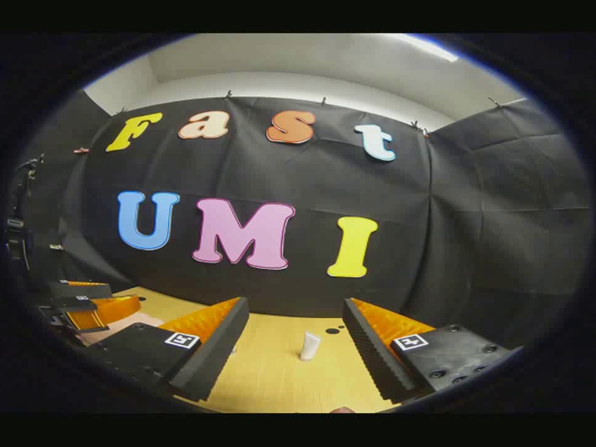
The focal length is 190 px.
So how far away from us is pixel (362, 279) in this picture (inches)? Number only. 28.9
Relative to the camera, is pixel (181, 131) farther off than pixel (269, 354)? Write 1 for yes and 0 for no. 1
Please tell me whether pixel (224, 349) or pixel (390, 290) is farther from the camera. pixel (390, 290)
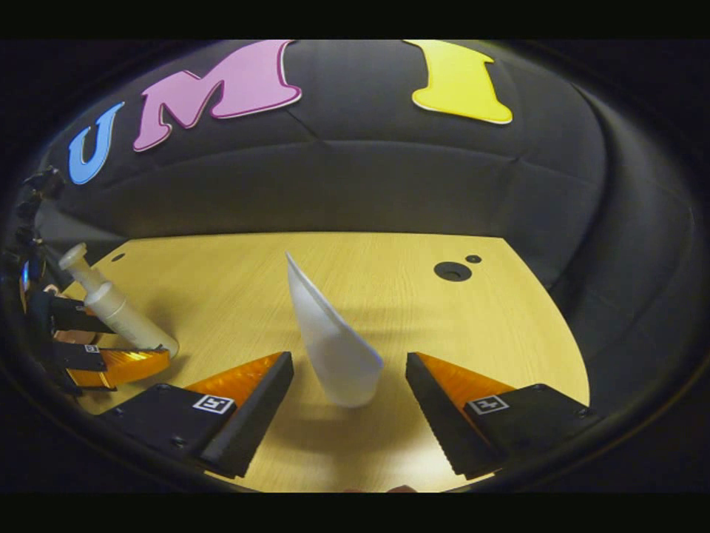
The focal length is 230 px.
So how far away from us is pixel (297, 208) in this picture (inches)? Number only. 16.1
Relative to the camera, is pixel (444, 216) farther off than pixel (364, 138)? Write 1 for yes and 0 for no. 1
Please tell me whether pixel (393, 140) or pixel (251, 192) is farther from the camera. pixel (251, 192)
